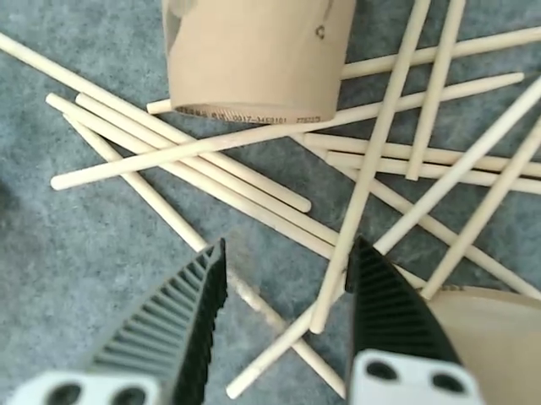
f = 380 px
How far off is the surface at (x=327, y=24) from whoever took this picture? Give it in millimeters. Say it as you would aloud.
ninety-eight millimetres
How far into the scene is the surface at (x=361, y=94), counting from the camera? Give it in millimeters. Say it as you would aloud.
one hundred forty-five millimetres
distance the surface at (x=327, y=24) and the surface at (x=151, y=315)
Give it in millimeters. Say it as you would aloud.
eighty-five millimetres
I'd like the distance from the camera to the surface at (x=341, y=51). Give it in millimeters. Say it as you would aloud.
one hundred seven millimetres
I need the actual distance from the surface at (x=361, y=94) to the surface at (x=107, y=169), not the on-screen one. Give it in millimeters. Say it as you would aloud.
ninety-seven millimetres
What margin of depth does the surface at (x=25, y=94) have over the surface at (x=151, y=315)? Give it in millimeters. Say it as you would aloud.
forty-seven millimetres
